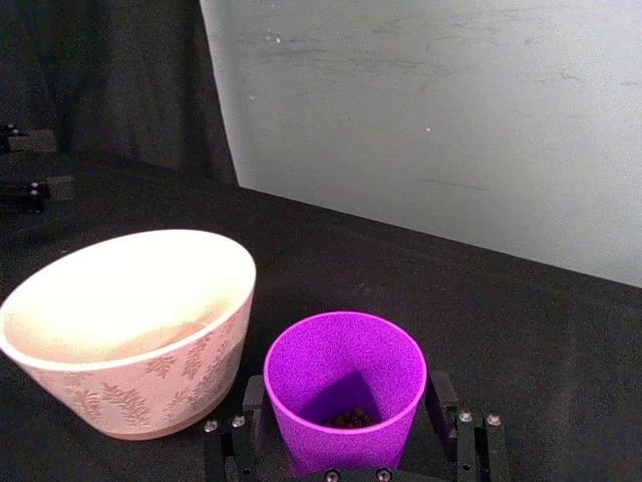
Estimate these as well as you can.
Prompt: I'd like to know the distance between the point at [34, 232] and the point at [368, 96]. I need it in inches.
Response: ~22.0 in.

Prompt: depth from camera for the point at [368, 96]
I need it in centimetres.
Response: ~72.0 cm.

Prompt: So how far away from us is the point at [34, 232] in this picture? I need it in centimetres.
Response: ~46.8 cm.

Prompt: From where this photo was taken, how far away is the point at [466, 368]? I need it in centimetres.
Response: ~27.0 cm.

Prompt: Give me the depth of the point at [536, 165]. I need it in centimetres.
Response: ~61.2 cm.

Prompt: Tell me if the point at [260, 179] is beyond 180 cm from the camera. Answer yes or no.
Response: No.

